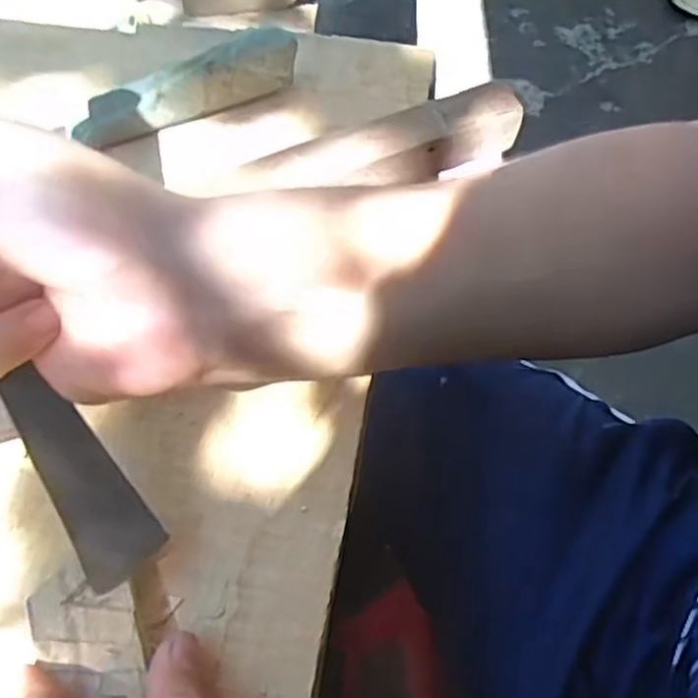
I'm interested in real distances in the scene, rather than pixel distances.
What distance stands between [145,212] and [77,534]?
0.101 metres

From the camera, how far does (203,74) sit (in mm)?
331

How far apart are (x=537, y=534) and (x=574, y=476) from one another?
4.5 centimetres

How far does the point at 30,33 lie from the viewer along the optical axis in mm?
379

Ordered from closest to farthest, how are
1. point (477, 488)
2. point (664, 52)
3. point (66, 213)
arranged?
point (66, 213) → point (477, 488) → point (664, 52)

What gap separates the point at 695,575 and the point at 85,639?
34.8 cm

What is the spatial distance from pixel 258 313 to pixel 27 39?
274mm

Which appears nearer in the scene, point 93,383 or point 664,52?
point 93,383

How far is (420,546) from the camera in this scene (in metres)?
0.462

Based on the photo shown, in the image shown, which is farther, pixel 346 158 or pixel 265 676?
pixel 346 158

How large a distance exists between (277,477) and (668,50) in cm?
174.7

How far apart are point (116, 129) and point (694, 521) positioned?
1.295 ft

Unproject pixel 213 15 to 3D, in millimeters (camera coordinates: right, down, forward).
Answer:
(-117, -289, 603)

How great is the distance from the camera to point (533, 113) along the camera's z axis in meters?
1.504

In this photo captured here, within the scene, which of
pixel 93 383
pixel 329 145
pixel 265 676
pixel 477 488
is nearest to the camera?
pixel 93 383

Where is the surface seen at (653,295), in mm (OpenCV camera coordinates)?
(121, -21, 276)

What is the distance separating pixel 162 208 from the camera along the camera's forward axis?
189 millimetres

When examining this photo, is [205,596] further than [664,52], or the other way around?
[664,52]

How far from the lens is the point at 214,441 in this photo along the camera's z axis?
264 mm

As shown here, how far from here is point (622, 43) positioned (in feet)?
5.439

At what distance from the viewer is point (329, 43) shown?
15.16 inches

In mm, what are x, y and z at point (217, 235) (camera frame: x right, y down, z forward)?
(-37, -32, 195)

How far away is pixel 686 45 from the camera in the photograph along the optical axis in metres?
1.629
